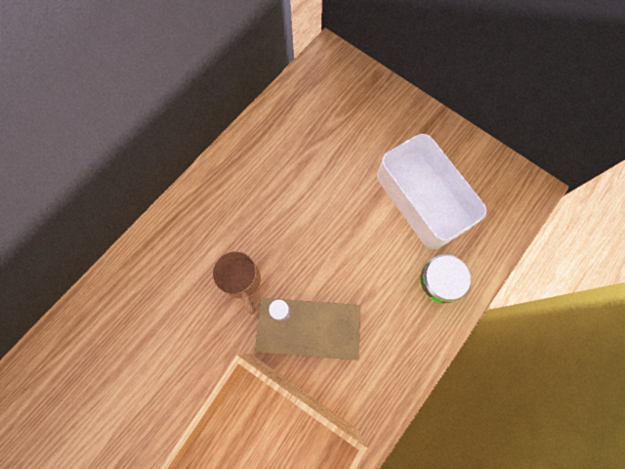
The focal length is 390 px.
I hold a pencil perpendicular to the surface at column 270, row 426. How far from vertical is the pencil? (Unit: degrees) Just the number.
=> 0
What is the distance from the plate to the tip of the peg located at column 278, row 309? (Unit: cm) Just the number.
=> 6
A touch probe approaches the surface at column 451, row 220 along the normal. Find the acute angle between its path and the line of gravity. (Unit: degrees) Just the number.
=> 0
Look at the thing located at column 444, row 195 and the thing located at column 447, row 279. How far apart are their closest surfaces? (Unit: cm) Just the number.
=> 2
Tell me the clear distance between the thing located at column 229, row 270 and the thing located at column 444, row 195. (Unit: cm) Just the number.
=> 29
